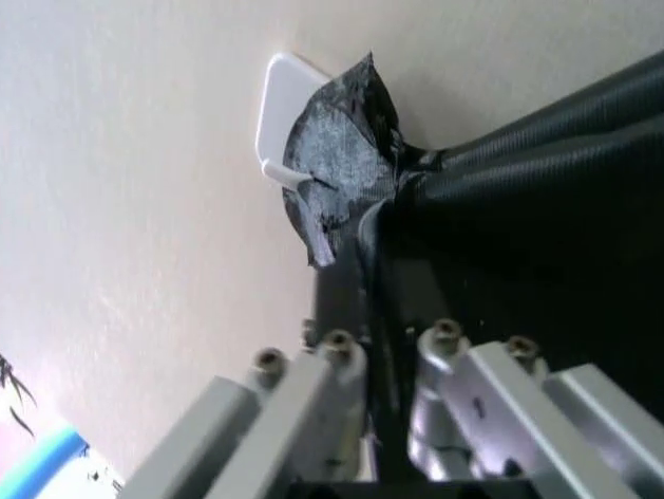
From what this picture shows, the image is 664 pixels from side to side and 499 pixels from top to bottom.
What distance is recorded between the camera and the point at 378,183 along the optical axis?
0.425 feet

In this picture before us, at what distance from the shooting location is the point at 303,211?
0.151 meters

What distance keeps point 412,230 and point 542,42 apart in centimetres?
7.3

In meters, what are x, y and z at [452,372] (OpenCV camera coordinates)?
(0.029, 0.022, 0.082)

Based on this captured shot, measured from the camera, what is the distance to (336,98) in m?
0.133

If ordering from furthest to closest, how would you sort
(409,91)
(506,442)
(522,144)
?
1. (409,91)
2. (522,144)
3. (506,442)

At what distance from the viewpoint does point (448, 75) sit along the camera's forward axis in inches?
5.82

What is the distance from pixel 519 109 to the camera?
0.453ft

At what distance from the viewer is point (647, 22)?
0.377 feet

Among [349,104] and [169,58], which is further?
[169,58]

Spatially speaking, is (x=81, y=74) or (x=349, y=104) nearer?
(x=349, y=104)

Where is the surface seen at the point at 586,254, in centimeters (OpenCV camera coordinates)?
(8.6, 0.1, 11.6)

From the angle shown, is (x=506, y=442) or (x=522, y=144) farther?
(x=522, y=144)

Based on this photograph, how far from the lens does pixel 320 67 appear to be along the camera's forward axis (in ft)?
0.560

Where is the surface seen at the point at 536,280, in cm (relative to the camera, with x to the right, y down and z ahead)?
(7.6, 0.9, 12.7)

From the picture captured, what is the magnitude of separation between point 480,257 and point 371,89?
0.062m

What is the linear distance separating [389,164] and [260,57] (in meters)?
0.097

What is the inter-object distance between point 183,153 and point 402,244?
0.576ft

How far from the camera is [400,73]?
15.7 centimetres

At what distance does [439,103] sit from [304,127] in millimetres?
61

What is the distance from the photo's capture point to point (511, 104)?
139mm

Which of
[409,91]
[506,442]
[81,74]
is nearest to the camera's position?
[506,442]

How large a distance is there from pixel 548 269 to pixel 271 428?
0.108 metres
